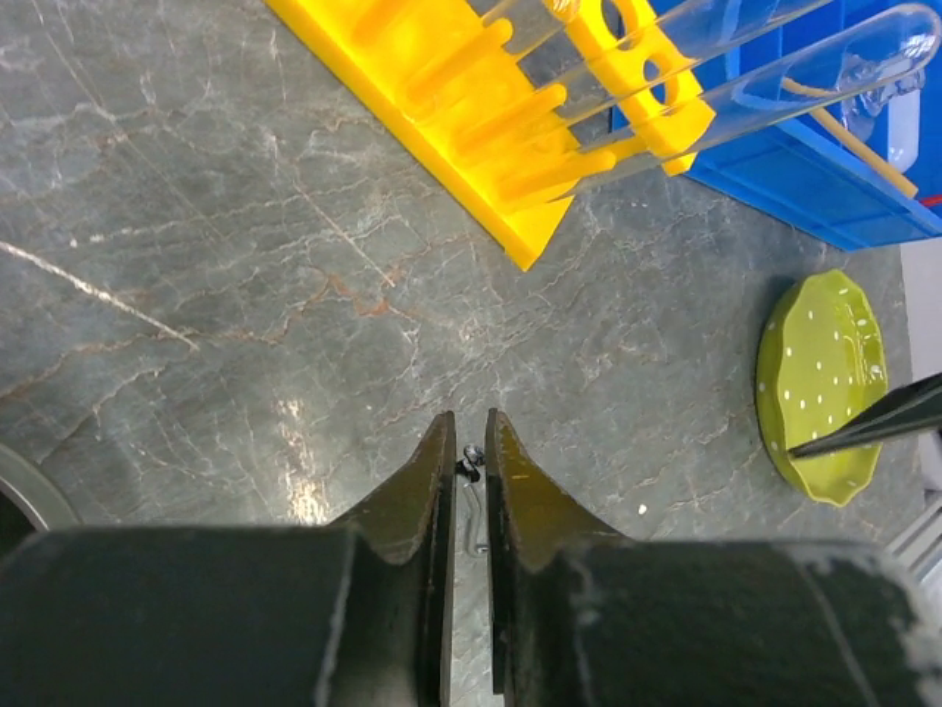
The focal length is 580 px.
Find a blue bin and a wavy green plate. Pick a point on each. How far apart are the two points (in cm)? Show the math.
Blue bin: pixel (789, 170), depth: about 37.4 cm
Wavy green plate: pixel (822, 361), depth: about 48.9 cm
Gap in the image plane: about 15.5 cm
Depth gap = 48.9 - 37.4 = 11.5 cm
Distance = sqrt(gap in the image plane^2 + depth gap^2) = sqrt(15.5^2 + 11.5^2) = 19.3 cm
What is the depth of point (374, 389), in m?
0.262
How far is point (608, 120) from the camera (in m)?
0.355
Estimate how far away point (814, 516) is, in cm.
49.3
